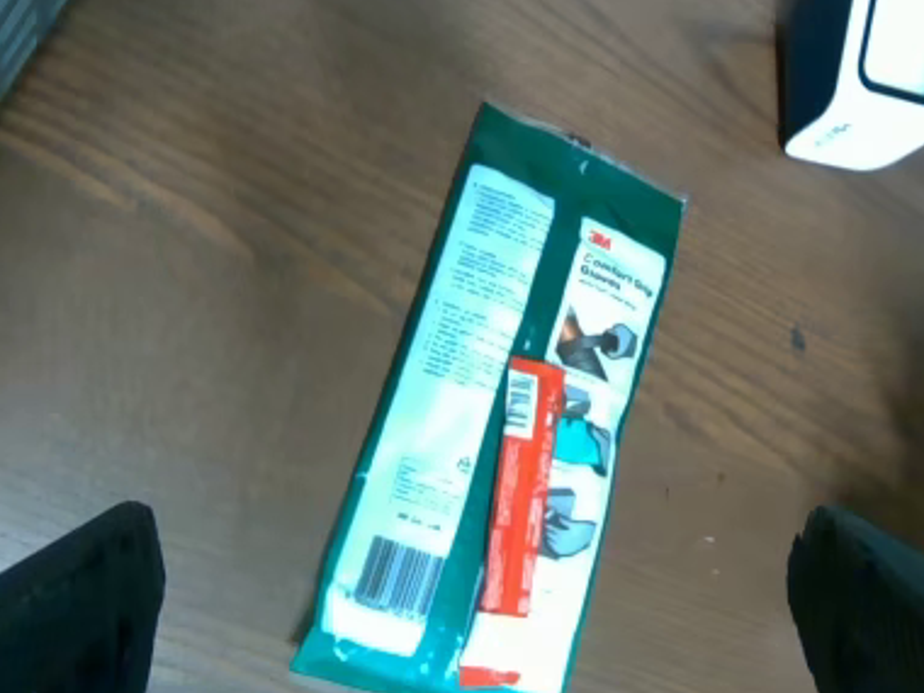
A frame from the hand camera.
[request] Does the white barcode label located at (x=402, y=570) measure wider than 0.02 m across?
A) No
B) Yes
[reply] B
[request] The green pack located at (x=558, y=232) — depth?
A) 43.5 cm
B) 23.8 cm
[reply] A
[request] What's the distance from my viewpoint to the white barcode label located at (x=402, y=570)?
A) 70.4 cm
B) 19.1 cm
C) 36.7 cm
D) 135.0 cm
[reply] C
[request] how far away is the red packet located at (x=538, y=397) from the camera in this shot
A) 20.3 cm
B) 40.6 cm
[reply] B
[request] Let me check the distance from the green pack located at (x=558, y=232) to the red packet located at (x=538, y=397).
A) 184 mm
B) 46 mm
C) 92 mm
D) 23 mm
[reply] C
